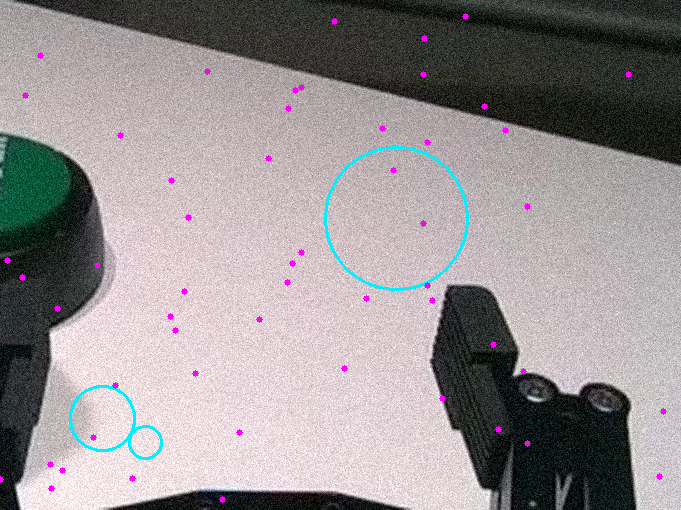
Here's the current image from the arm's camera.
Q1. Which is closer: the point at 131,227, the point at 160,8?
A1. The point at 131,227 is closer to the camera.

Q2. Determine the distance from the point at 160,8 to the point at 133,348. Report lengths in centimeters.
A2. I get 72.0 centimetres.

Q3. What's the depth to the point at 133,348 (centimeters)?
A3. Around 28.5 centimetres.

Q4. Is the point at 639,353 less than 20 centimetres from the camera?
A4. No.

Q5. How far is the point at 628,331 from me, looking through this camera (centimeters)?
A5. It's about 32.4 centimetres away.

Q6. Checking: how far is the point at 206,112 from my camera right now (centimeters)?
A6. The point at 206,112 sits about 43.0 centimetres away.

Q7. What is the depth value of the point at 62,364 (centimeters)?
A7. About 27.4 centimetres.

